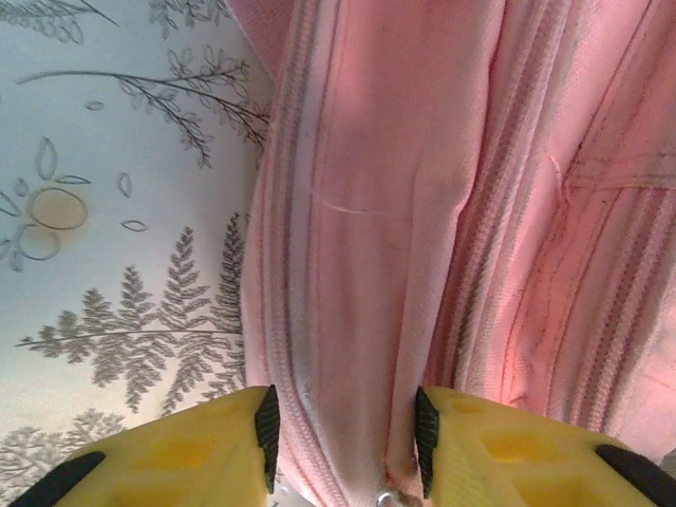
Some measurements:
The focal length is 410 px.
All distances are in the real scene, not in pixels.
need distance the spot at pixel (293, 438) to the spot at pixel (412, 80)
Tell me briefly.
About 9.9 cm apart.
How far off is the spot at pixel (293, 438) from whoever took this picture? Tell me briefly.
About 11.4 cm from the camera.
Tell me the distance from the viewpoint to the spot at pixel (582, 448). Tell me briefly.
Close to 6.3 cm.
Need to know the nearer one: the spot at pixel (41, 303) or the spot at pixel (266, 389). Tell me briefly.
The spot at pixel (266, 389) is closest.
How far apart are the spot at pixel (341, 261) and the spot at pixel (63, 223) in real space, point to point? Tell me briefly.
Straight line: 7.6 cm.
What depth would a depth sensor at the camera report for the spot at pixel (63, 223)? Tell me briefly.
Depth: 11.1 cm.
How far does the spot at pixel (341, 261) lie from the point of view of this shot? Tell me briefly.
Close to 10.9 cm.
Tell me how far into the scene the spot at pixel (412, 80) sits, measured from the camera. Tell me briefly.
Approximately 9.8 cm.
